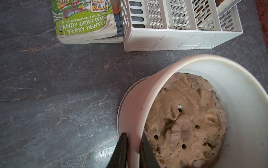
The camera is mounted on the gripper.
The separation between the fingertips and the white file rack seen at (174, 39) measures 23.9 cm.
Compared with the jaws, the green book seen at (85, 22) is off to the left.
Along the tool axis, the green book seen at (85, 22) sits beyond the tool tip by 18.4 cm.
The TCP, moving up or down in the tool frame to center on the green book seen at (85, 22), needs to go 10.8 cm up.
